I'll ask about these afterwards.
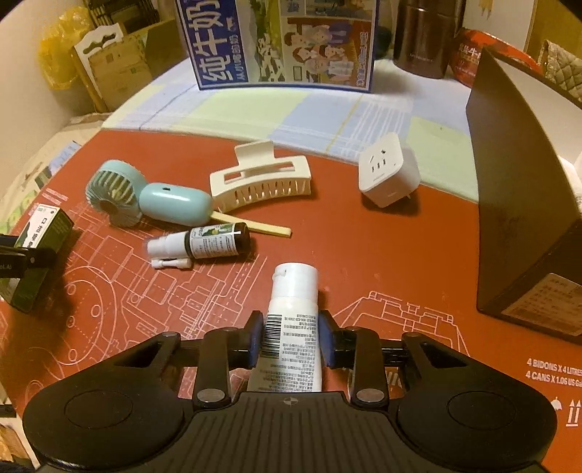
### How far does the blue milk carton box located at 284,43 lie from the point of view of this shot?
29.4 centimeters.

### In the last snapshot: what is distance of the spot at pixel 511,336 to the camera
15.3 centimeters.

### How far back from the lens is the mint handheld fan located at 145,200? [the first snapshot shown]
20.6 centimeters.

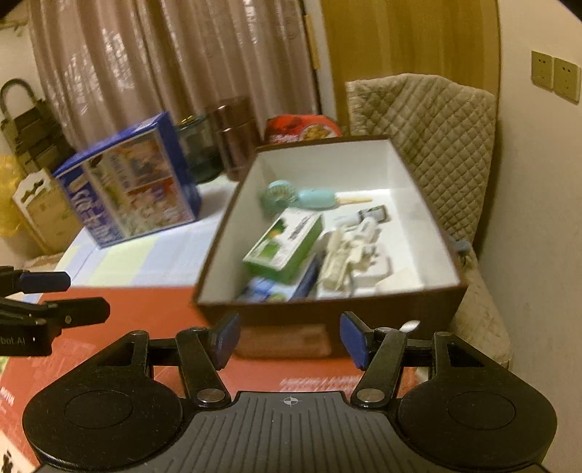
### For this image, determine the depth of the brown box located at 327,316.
22.5 centimeters.

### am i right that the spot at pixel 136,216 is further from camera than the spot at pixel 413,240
Yes.

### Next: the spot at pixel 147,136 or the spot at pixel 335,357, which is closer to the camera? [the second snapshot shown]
The spot at pixel 335,357.

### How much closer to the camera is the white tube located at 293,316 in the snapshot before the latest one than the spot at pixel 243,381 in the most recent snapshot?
15.9 centimeters.

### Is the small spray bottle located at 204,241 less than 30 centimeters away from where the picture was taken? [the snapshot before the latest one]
Yes.

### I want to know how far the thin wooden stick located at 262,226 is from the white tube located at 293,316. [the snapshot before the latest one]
10.7 centimeters.

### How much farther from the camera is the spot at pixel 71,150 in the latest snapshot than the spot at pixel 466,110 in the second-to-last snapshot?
115.9 centimeters.

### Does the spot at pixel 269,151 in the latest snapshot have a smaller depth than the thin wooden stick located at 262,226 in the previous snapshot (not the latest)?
No.

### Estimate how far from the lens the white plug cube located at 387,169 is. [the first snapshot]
19.6 centimeters.

